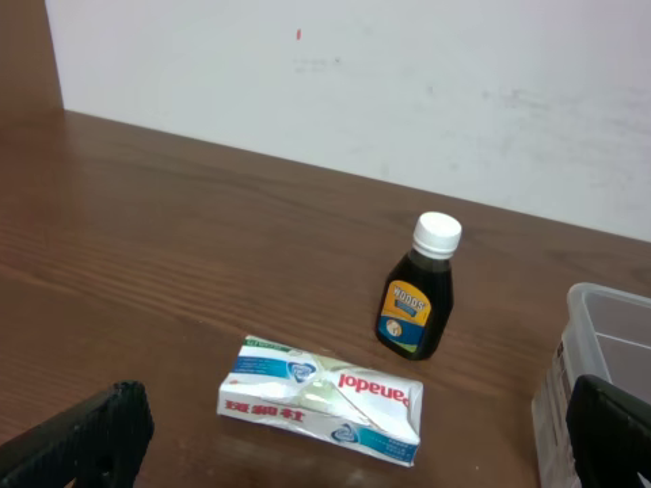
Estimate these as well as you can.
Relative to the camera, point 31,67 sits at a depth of 625 mm.
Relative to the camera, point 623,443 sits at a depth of 65 mm.
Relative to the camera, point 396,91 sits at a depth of 555 mm.
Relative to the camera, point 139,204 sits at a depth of 487 mm.
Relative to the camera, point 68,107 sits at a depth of 692 mm.
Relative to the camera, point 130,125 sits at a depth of 677 mm.
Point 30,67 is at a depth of 623 mm.
